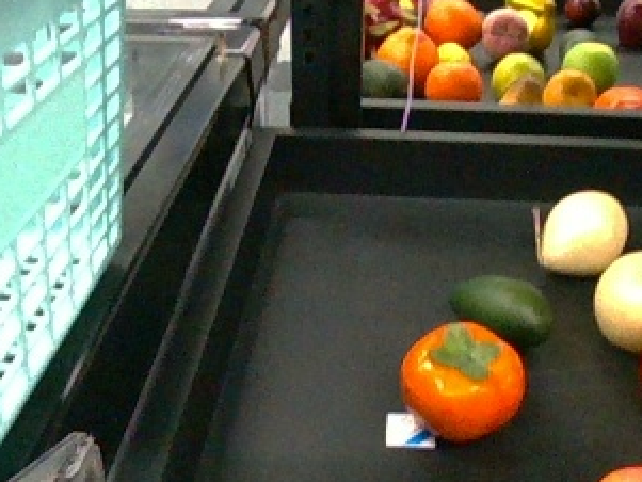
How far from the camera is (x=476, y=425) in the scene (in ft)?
1.96

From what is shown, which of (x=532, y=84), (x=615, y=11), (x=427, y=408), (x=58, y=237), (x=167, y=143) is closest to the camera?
(x=58, y=237)

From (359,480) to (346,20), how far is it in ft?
2.58

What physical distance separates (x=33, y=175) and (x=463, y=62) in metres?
0.74

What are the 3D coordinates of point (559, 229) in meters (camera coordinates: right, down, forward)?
(0.226, -0.011, 0.797)

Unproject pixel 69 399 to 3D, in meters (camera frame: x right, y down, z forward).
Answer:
(-0.129, 0.082, 0.440)

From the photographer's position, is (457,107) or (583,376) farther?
(457,107)

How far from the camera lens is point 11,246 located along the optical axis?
0.37m

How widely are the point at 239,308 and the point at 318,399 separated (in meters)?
0.12

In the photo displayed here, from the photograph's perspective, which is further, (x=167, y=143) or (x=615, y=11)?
(x=615, y=11)

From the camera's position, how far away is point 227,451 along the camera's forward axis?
60.4cm

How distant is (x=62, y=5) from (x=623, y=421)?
497mm

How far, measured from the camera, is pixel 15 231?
1.224 ft

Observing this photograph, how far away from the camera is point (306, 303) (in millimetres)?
771

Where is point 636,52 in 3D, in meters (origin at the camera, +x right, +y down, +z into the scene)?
(0.463, -0.277, 1.241)

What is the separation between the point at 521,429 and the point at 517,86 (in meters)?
0.49

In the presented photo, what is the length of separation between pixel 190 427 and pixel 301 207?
1.215 ft

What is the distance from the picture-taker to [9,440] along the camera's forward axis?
0.40 meters

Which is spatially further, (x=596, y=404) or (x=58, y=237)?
(x=596, y=404)

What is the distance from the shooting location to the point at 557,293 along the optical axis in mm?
787

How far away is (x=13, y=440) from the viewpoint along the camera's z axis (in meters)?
0.40

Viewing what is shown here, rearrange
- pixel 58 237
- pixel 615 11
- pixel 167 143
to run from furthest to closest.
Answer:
1. pixel 615 11
2. pixel 167 143
3. pixel 58 237

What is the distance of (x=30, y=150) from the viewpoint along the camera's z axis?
381mm
